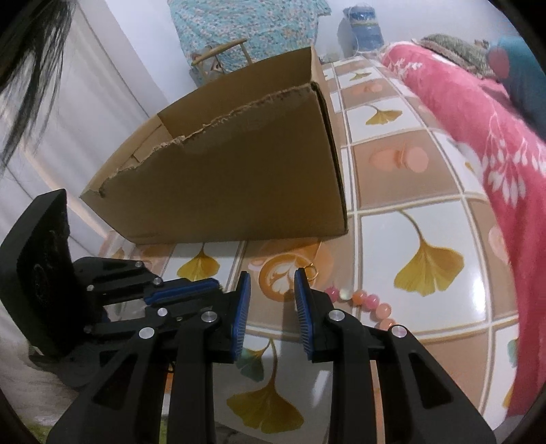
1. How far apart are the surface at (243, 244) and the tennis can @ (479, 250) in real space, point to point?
I can't see the tennis can here.
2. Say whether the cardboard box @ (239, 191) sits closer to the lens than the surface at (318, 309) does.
No.
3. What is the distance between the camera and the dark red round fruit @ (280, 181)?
This photo doesn't show any dark red round fruit.
